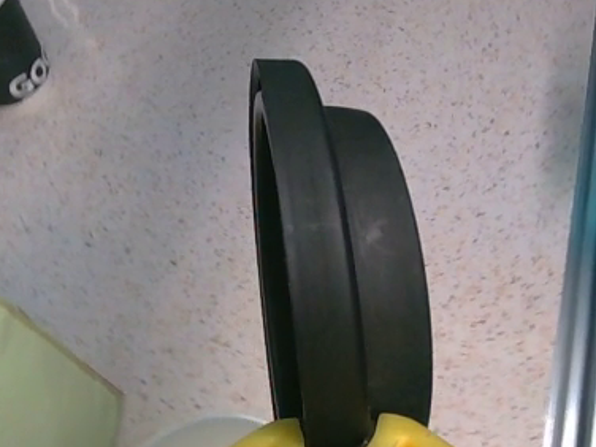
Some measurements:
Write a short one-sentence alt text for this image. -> Yellow gripper tips grasp a round black part over a speckled countertop.
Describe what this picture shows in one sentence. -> A gripper with yellow fingertips holds a round black object with a stepped rim above a pale speckled surface.
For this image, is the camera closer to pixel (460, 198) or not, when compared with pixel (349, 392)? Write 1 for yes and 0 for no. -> 0
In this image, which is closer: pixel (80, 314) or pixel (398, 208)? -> pixel (398, 208)
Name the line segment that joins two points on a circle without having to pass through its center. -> A chord
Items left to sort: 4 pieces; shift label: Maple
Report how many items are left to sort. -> There are 4 pieces left to sort.
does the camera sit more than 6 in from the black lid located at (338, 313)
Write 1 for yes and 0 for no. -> 0
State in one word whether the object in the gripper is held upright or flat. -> Upright
